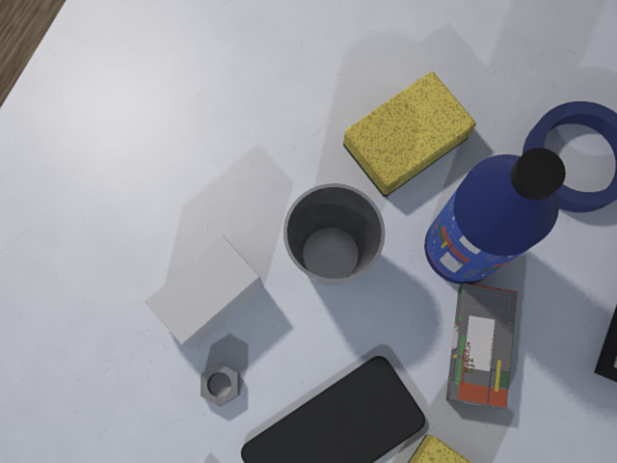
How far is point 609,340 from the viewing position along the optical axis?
0.604 metres

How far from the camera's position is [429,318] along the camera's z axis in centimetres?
62.1

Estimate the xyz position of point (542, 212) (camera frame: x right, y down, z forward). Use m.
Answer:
(0.154, -0.012, 0.453)

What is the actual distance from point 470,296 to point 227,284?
21.2 centimetres

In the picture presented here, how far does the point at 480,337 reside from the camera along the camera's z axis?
1.950 ft

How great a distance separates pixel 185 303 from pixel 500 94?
0.362 metres

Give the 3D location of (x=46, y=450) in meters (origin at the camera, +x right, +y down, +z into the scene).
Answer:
(-0.226, 0.189, 0.594)

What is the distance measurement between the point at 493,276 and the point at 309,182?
18.9 centimetres

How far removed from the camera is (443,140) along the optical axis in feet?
2.042

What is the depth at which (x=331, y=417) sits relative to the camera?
0.593 meters

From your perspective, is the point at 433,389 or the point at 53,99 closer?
the point at 433,389

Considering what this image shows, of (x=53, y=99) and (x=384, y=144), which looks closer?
(x=384, y=144)

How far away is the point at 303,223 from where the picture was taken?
59.3 centimetres

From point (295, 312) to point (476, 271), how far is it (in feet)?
0.542

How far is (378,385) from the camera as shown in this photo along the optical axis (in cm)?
59.9

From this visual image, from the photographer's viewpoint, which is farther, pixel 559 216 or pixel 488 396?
pixel 559 216

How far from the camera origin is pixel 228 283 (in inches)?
22.46
